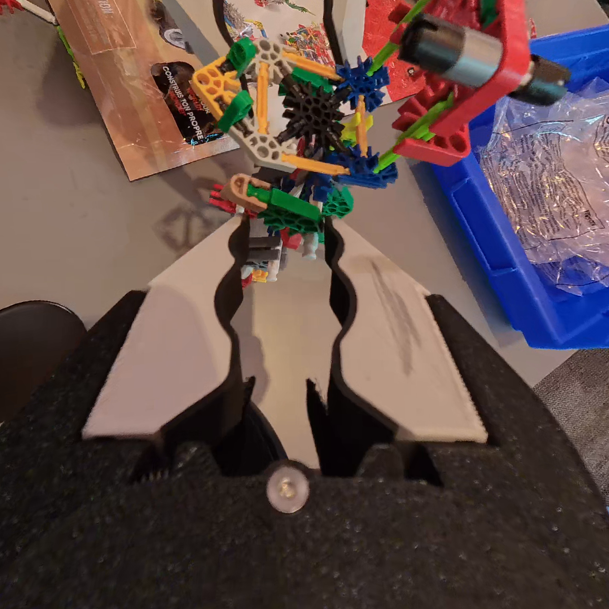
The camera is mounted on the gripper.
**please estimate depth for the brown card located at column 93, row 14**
roughly 9.2 in

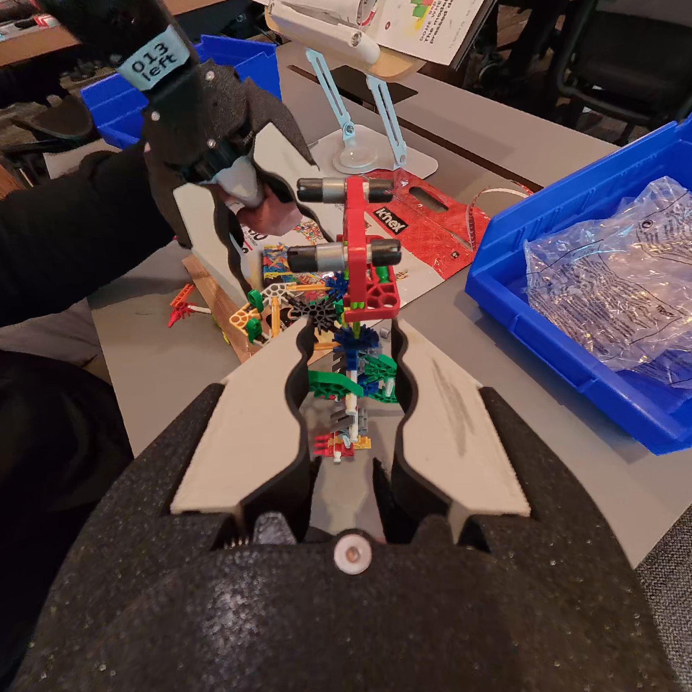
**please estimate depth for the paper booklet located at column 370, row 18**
roughly 13.1 in

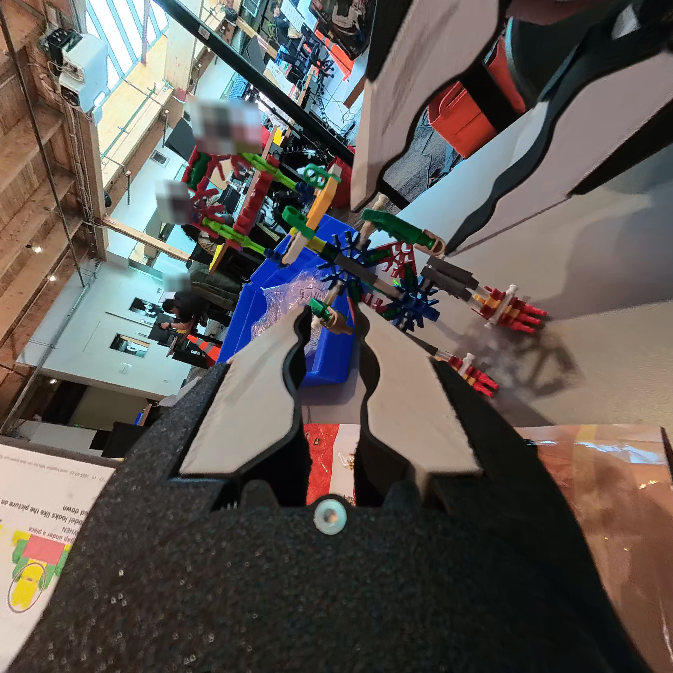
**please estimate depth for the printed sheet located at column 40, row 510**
roughly 9.3 in

